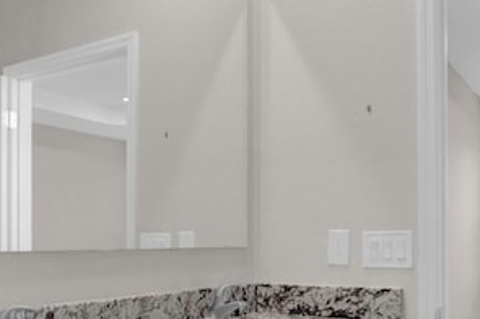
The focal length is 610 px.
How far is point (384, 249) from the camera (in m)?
2.012
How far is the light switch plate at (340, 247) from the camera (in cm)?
211.7
